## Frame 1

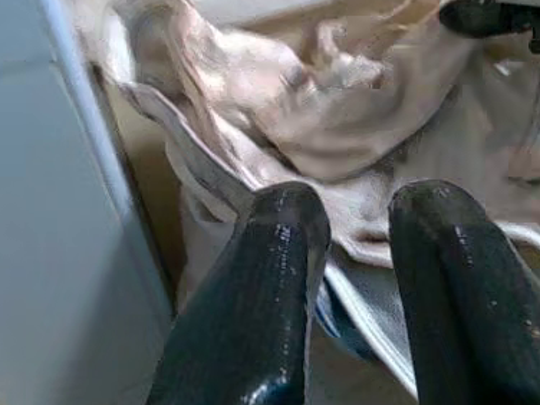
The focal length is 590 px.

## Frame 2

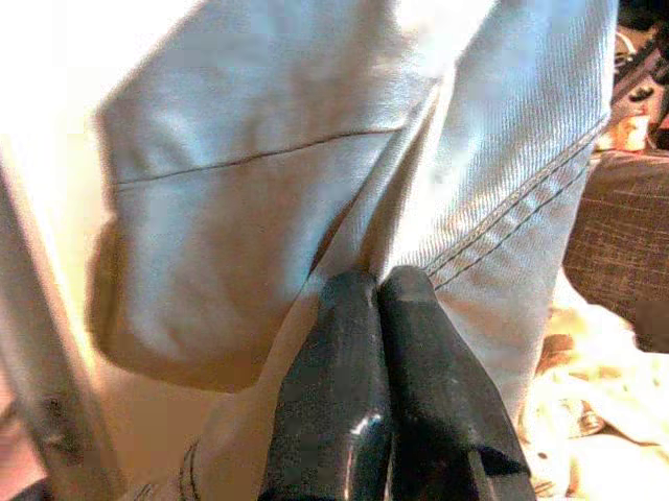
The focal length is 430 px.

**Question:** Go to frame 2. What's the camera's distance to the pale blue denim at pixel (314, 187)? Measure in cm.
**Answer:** 10 cm.

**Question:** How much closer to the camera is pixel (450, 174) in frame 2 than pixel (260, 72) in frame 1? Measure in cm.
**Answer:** 36 cm.

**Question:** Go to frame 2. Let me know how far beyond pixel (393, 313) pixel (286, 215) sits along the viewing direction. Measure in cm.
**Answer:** 3 cm.

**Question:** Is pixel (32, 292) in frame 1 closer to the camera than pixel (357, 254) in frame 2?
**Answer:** No.

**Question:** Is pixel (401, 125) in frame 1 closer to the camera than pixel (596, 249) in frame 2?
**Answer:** Yes.

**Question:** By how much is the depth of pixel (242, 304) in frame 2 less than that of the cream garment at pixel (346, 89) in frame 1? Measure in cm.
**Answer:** 34 cm.

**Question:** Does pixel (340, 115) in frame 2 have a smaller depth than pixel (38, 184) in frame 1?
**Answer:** Yes.

